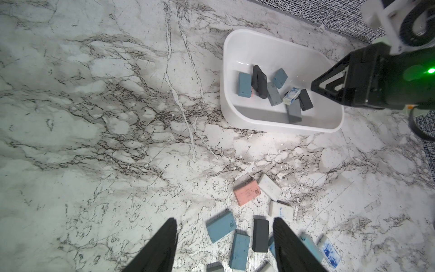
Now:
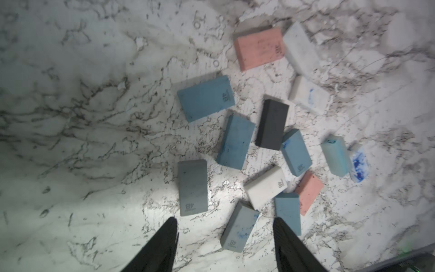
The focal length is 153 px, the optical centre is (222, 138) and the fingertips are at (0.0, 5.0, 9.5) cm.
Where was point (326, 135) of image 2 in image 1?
[299, 234]
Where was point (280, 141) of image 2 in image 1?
[267, 245]
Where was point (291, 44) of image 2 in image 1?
[264, 187]
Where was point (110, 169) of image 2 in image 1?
out of view
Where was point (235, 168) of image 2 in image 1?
[241, 270]
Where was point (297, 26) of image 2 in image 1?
[265, 177]
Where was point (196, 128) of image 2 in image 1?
[216, 244]
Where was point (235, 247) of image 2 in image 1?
out of view
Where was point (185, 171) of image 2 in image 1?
out of view
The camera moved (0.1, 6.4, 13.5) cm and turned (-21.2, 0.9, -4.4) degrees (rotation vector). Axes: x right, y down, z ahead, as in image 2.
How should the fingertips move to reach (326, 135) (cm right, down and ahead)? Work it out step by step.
Same point in image 1: (299, 234)
Lens distortion: small
Without the rotation = (299, 234) rotated by (21.2, -0.9, 4.4) degrees = (281, 172)
Parallax in x = 281 - 326 = -45 px
Pixels from centre = 281 - 222 = 59 px
Depth = (focal length * move right - pixels from centre * move ahead) / parallax = (153 * 0.1 - 59 * 13.5) / (-45) = (15.3 - 796.5) / (-45) = -781.2 / (-45) = 17.4 cm
Right of the camera = (x - centre x) * depth / focal length = (326 - 222) * 17.4 / 153 = 11.8 cm
Down from the camera = (y - centre y) * depth / focal length = (135 - 138) * 17.4 / 153 = -0.3 cm
From the fingertips = (right, down, depth) - fingertips = (11.8, -0.3, 17.4) - (0.0, 5.0, 9.5) = (11.8, -5.3, 7.9) cm
Would the fingertips close on that exact spot? no
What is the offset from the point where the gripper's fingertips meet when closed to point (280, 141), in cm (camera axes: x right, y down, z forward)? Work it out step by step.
Same point in image 1: (267, 245)
Lens distortion: small, but non-square pixels can throw off triangulation
Estimated depth ≈ 15.1 cm
Right of the camera = (x - centre x) * depth / focal length = (280 - 222) * 15.1 / 153 = 5.7 cm
Down from the camera = (y - centre y) * depth / focal length = (141 - 138) * 15.1 / 153 = 0.3 cm
From the fingertips = (right, down, depth) - fingertips = (5.7, 0.3, 15.1) - (0.0, 5.0, 9.5) = (5.7, -4.7, 5.6) cm
Would the fingertips close on that exact spot? no
